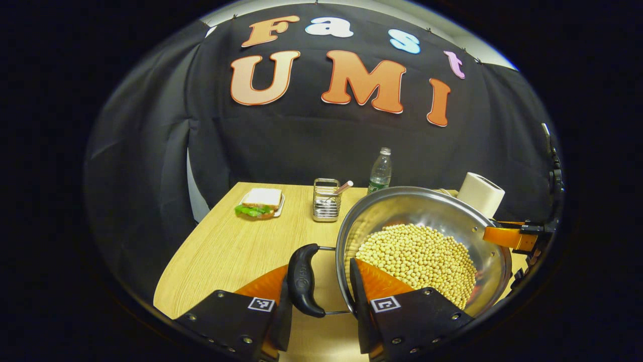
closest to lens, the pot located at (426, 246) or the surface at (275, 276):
surface at (275, 276)
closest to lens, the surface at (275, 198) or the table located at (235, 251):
table located at (235, 251)
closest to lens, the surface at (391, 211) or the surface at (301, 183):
surface at (391, 211)
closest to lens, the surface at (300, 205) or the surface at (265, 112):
surface at (300, 205)
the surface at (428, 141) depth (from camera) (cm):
66
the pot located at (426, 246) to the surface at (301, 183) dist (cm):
65
